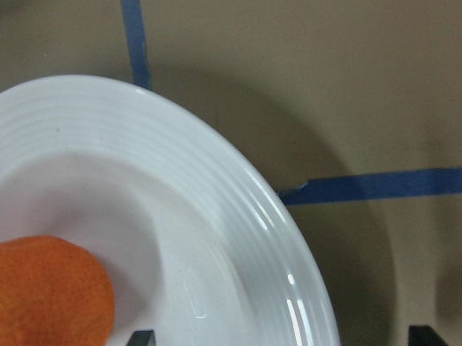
**Question:** Which half of the photo would you search to find the part of the white round plate at pixel 88,161, left or right?
**Answer:** left

**Question:** Seen from the camera, would moving leftward make the gripper's sideways miss of the orange at pixel 38,301 worse?
**Answer:** no

